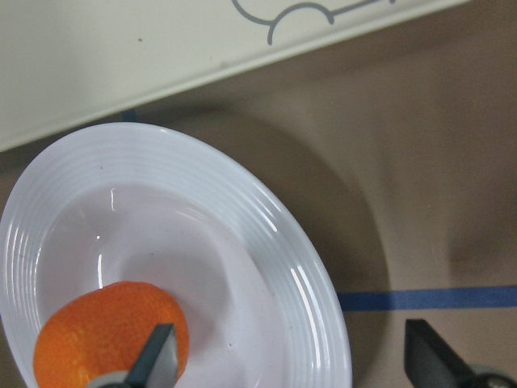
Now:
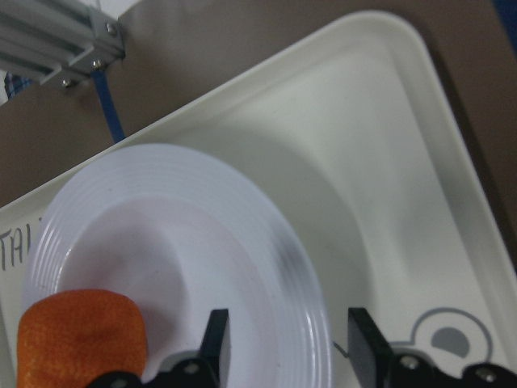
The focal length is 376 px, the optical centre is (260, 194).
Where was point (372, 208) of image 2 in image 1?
out of view
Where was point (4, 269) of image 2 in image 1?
out of view
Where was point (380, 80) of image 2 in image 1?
out of view
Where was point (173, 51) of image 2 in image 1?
out of view
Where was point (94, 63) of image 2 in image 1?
out of view
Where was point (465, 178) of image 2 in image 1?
out of view
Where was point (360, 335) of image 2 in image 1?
on the gripper
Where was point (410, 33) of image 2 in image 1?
out of view
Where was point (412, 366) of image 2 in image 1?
on the gripper
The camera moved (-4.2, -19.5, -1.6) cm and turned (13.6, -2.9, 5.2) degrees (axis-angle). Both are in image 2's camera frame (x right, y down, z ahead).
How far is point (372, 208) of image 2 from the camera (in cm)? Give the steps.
Match in image 1: out of view, so can't triangulate
Depth: about 20.2 cm
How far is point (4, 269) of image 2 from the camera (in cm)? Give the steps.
Match in image 1: out of view, so can't triangulate
Depth: about 31.9 cm
